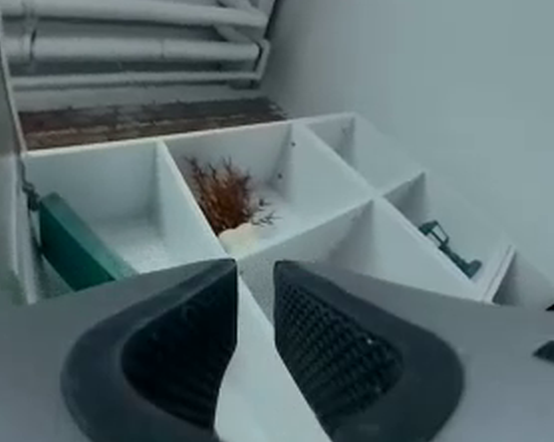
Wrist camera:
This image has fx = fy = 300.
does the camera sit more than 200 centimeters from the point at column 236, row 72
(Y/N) N
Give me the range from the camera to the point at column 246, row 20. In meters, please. Approximately 1.085 meters.
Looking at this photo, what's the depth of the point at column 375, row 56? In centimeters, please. The point at column 375, row 56 sits about 101.2 centimeters away.
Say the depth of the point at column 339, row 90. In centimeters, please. Maybe 120.0 centimeters.
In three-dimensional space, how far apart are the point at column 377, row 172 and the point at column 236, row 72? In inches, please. Roughly 33.0 inches.
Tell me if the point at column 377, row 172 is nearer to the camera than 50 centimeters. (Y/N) N
